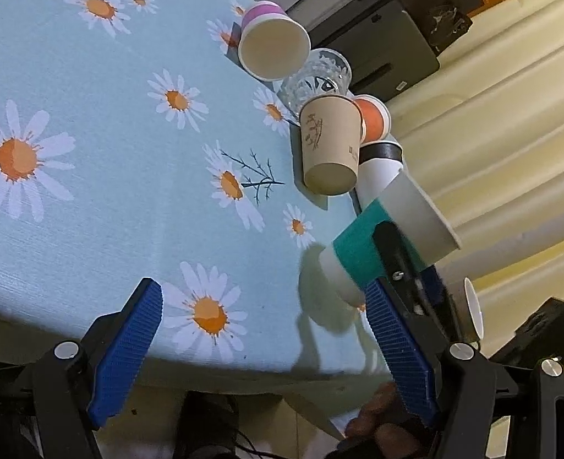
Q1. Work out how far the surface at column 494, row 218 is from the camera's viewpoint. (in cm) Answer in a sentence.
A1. From the viewpoint of this photo, the surface at column 494, row 218 is 91.7cm away.

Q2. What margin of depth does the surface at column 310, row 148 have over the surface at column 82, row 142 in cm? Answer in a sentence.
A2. From the viewpoint, the surface at column 310, row 148 is farther than the surface at column 82, row 142 by approximately 15.2cm.

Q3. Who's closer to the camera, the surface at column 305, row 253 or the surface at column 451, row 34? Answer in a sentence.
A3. Of the two, the surface at column 305, row 253 and the surface at column 451, row 34, the one nearest the camera is the surface at column 305, row 253.

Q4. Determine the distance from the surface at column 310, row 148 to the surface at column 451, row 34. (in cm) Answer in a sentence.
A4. Taking depth into account, the surface at column 310, row 148 and the surface at column 451, row 34 are 127.7cm apart.

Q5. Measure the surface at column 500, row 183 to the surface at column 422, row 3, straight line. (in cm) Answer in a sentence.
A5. Measured in 3D, the distance from the surface at column 500, row 183 to the surface at column 422, row 3 is 74.7cm.

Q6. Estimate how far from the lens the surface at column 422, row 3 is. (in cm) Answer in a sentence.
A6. The z-distance from the camera to the surface at column 422, row 3 is 102.1cm.

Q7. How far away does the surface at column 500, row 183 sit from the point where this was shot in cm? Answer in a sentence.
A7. The distance between the camera and the surface at column 500, row 183 comes out to 95.1cm.

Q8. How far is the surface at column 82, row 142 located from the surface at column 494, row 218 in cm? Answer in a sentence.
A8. The surface at column 82, row 142 and the surface at column 494, row 218 are 108.7cm apart.

